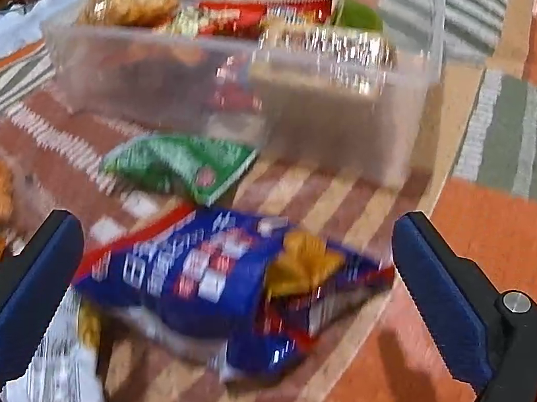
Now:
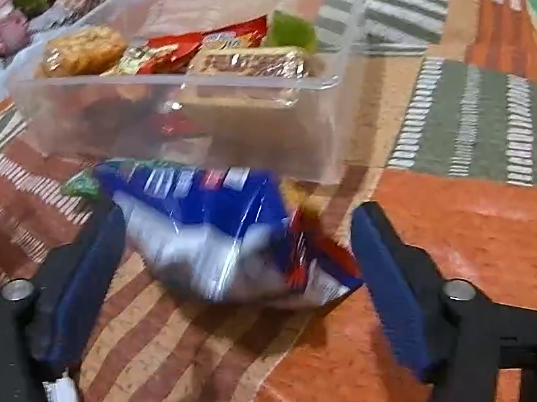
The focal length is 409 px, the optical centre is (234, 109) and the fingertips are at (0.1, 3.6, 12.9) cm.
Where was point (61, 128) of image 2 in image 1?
[95, 83]
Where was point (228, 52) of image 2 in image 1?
[304, 28]
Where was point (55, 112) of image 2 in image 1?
[91, 65]
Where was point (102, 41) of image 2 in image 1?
out of view
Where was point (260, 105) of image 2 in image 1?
[340, 90]
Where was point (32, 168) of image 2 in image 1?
[56, 123]
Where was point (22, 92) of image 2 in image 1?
[57, 38]
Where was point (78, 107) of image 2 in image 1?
[120, 63]
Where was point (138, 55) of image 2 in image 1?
[197, 16]
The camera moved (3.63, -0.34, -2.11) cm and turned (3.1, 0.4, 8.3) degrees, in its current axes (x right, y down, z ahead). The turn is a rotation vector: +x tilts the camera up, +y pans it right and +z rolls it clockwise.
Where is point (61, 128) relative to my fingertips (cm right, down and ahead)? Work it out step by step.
Match in image 1: (95, 83)
Lens distortion: too large to triangulate
Depth ≈ 29.8 cm
Right of the camera ≈ -13.5 cm
Down from the camera ≈ 1.4 cm
Offset = (right, down, depth) − fingertips = (-13.5, 1.4, 29.8) − (0.1, 3.6, 12.9) = (-13.6, -2.2, 16.9) cm
Is that point where the fingertips would close? no
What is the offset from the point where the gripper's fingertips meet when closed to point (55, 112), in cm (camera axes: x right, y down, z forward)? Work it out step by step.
Match in image 1: (91, 65)
Lens distortion: too large to triangulate
Depth ≈ 28.6 cm
Right of the camera ≈ -13.5 cm
Down from the camera ≈ 0.2 cm
Offset = (right, down, depth) − fingertips = (-13.5, 0.2, 28.6) − (0.1, 3.6, 12.9) = (-13.6, -3.4, 15.7) cm
Is that point where the fingertips would close? no
